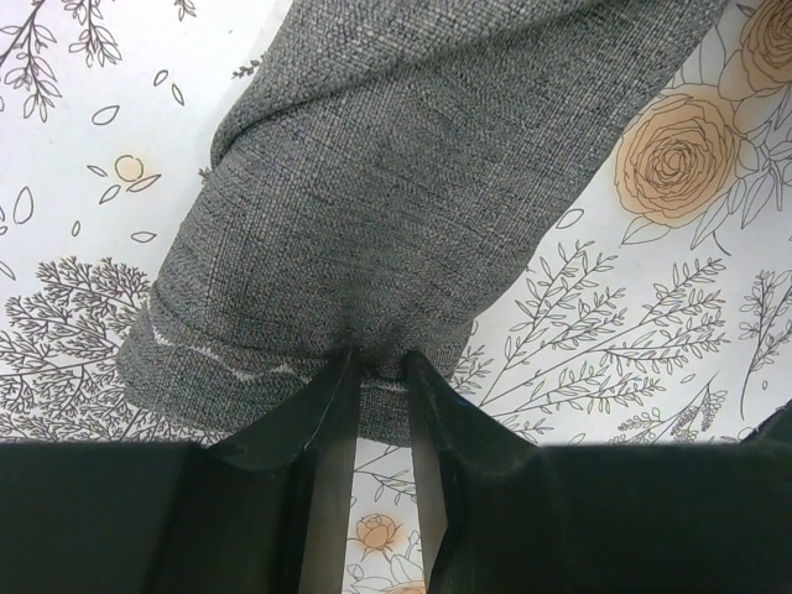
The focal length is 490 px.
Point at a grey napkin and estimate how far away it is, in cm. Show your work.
Pixel: (400, 154)
Edge pixels: (256, 75), (521, 269)
Span in the image = √((521 - 256)² + (269 - 75)²) = 328 px
Physical span ≈ 9.4 cm
Depth = focal length · physical span / span in the image = 490 · 9.4 / 328 = 14.0 cm
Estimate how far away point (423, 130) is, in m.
0.128
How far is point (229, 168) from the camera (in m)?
0.129
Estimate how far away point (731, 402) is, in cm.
18.8
